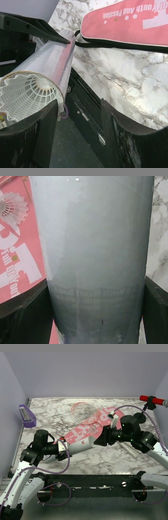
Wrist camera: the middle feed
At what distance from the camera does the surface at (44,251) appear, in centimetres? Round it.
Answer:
10 cm
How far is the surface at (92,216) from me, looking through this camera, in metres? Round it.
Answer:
0.08 m
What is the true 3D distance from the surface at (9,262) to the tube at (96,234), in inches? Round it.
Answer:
14 in
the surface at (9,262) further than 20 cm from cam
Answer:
yes
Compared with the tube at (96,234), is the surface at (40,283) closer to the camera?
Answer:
no
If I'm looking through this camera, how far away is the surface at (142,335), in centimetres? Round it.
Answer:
31 cm
